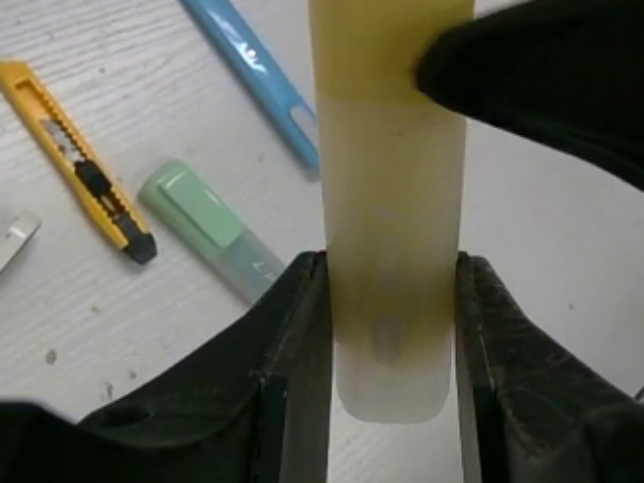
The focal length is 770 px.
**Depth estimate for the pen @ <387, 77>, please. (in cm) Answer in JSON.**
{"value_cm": 10.7}

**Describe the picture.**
A dark gripper holds a yellowish translucent marker-like item above a pale surface where a yellow box cutter, a green-capped highlighter and a blue pen-like object lie.

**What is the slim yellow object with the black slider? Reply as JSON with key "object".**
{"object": "utility knife"}

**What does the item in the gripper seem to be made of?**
Translucent plastic

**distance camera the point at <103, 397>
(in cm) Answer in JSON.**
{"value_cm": 33.4}

